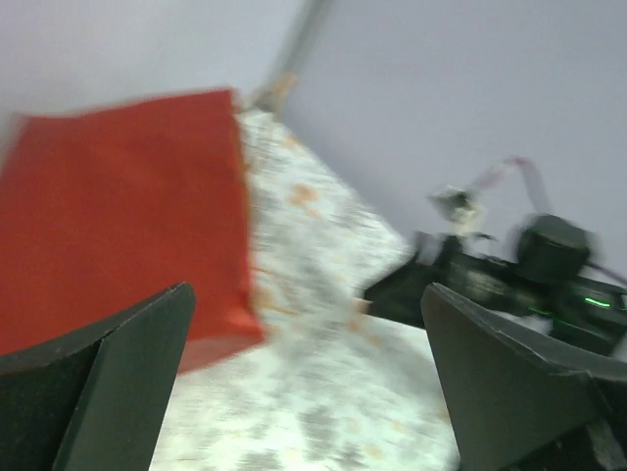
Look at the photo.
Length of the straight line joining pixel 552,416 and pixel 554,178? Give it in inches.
Just about 28.3 in.
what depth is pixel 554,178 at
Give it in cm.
Close to 66.5 cm.
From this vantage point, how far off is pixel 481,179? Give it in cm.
Roughly 72.8 cm.
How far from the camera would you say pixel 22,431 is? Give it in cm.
Roughly 6.3 cm from the viewpoint.
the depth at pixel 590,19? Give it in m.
About 0.552 m from the camera.
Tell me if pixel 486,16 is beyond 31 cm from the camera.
Yes.
